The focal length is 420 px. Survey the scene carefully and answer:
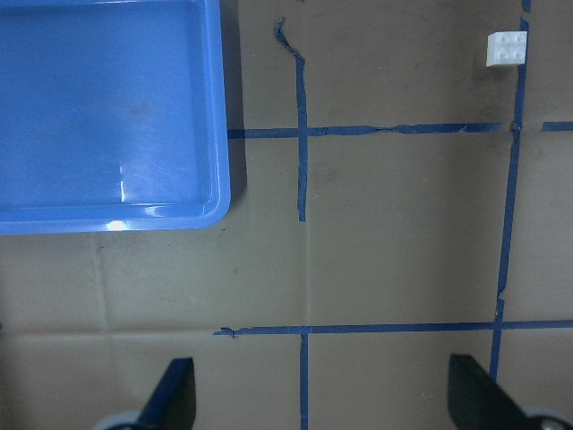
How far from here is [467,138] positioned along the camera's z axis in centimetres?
46.5

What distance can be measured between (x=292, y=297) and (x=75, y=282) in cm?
26.4

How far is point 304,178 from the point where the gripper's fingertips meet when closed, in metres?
0.331

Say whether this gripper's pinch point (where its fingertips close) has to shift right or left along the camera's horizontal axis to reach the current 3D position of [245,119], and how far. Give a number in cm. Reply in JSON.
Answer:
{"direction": "left", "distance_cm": 5.9}

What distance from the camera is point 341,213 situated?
484 millimetres

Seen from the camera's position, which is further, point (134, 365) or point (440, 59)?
point (134, 365)

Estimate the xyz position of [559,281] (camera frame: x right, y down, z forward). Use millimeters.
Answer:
(327, 81, 502)

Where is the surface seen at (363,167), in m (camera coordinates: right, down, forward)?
(0.085, -0.053, 0.473)

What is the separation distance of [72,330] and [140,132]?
0.865ft

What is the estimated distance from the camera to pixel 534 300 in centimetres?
50.7

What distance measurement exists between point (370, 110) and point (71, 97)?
330 millimetres

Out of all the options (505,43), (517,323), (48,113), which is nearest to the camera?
(505,43)

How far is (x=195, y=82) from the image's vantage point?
1.491ft

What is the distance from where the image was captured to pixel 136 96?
457 mm

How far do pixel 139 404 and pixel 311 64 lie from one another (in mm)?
473

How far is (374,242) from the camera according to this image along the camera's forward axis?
1.614ft

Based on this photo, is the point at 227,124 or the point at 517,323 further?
the point at 517,323

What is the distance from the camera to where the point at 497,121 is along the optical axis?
0.461 m

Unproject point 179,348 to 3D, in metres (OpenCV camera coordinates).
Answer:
(-0.137, 0.168, 0.524)

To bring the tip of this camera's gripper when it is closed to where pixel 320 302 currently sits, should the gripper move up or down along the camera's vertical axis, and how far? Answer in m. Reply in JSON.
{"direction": "down", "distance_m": 0.049}

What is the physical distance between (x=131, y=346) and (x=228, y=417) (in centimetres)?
15.7

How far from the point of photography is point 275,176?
476 mm

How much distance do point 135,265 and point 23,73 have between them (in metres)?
0.244

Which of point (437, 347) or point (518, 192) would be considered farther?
point (437, 347)

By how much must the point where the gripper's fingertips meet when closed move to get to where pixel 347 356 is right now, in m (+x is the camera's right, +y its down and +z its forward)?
(0.063, 0.121, 0.364)

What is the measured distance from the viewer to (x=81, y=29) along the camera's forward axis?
0.443 meters

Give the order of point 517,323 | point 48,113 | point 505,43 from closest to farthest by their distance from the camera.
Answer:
point 505,43, point 48,113, point 517,323
